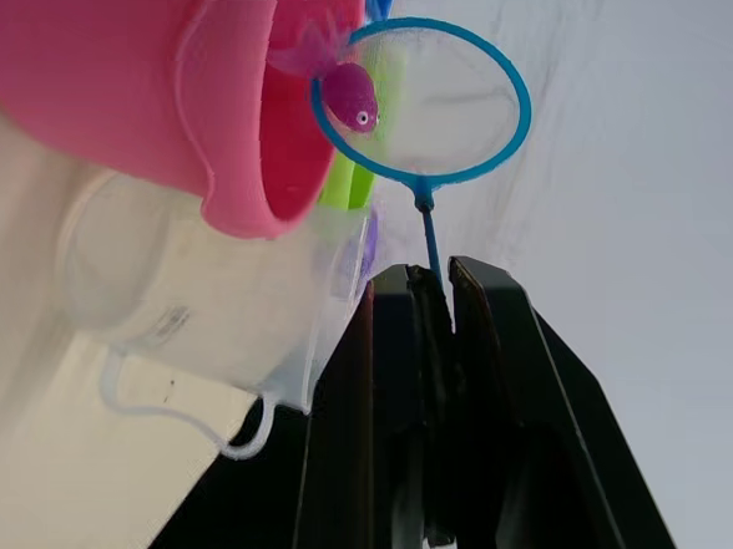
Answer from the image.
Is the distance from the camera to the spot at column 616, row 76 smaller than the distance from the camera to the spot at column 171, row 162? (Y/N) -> N
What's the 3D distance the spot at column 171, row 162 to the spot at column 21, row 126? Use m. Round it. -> The vector from the spot at column 171, row 162 to the spot at column 21, row 126 has a length of 0.05 meters.
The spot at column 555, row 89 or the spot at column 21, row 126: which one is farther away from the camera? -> Of the spot at column 555, row 89 and the spot at column 21, row 126, the one with the larger depth is the spot at column 555, row 89.
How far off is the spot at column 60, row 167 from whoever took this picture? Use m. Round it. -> The distance from the camera to the spot at column 60, row 167 is 0.17 meters.
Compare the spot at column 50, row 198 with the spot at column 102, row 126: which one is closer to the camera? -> Weighing the spot at column 50, row 198 against the spot at column 102, row 126 for camera distance, the nearer is the spot at column 102, row 126.
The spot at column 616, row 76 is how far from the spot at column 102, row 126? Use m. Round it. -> The distance of the spot at column 102, row 126 from the spot at column 616, row 76 is about 0.57 meters.
